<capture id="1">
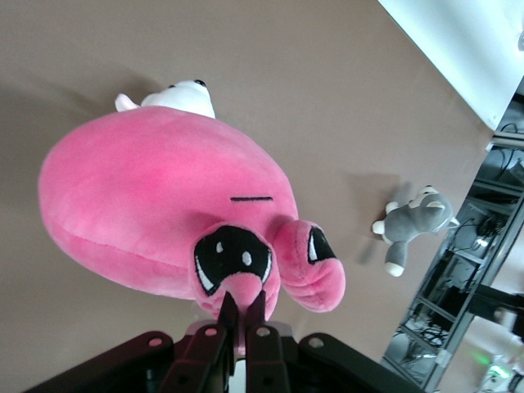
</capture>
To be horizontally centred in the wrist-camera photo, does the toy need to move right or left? right
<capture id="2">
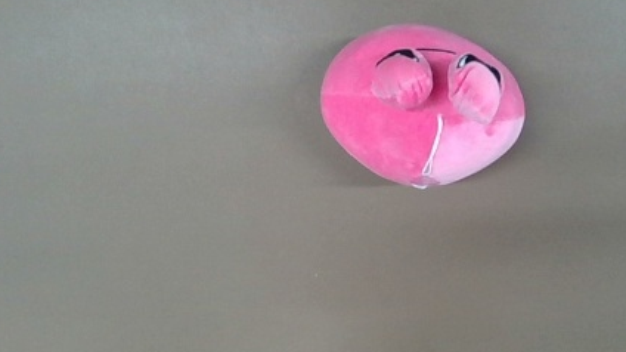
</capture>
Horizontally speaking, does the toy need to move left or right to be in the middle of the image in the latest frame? left
